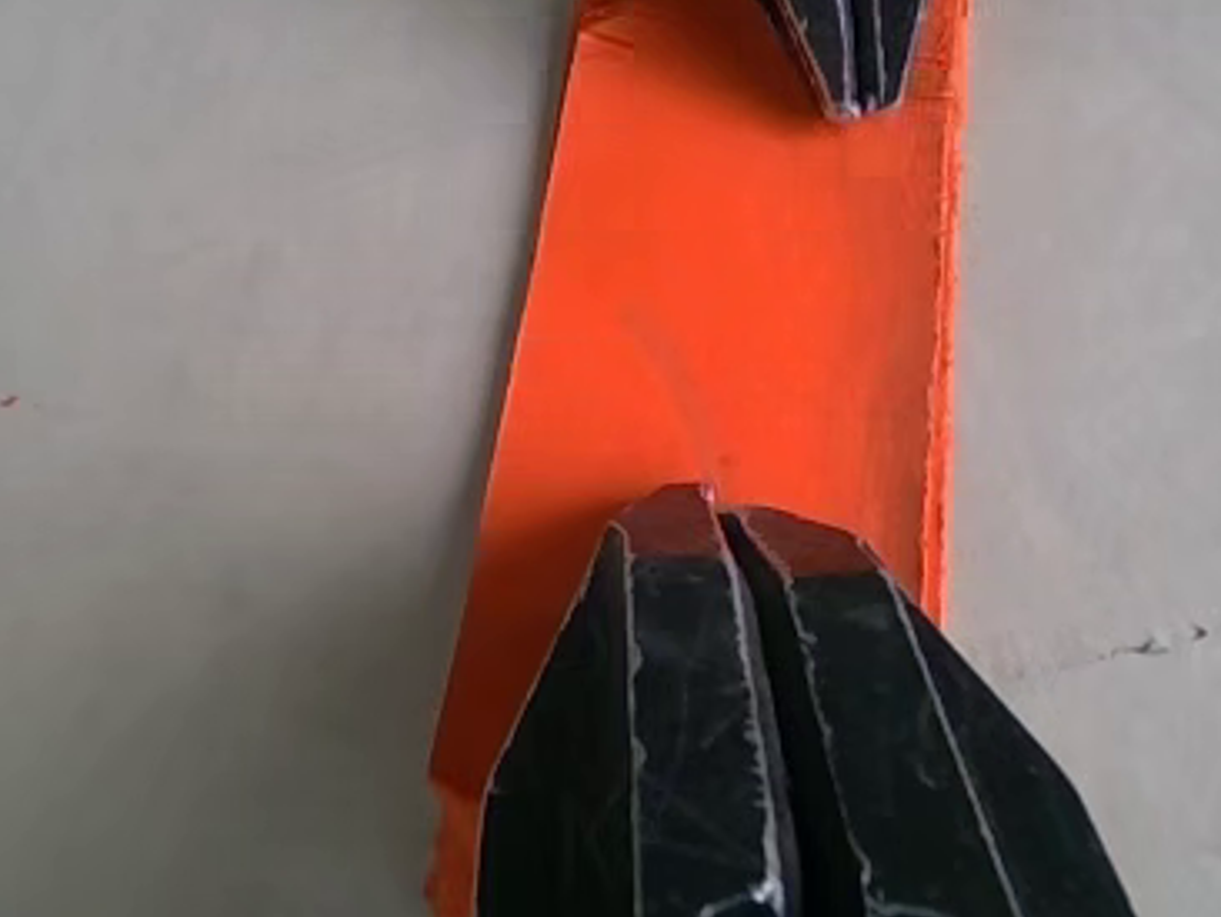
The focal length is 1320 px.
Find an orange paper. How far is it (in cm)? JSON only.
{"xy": [742, 281], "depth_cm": 11.4}
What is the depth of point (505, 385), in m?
0.11
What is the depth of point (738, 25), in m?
0.12
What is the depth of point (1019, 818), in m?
0.07
